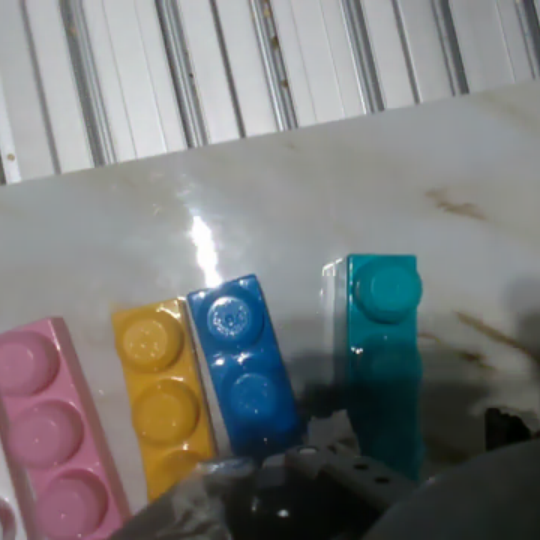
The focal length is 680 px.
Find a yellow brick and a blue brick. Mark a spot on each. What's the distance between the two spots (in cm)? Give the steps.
Yellow brick: pixel (152, 335), depth: about 28.7 cm
Blue brick: pixel (228, 309), depth: about 27.9 cm
Difference across the image: about 3.5 cm
Depth difference = 28.7 - 27.9 = 0.8 cm
Distance = sqrt(difference across the image^2 + depth difference^2) = sqrt(3.5^2 + 0.8^2) = 3.6 cm
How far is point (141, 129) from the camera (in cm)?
33.2
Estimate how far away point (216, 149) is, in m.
0.33
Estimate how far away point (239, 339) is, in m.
0.28
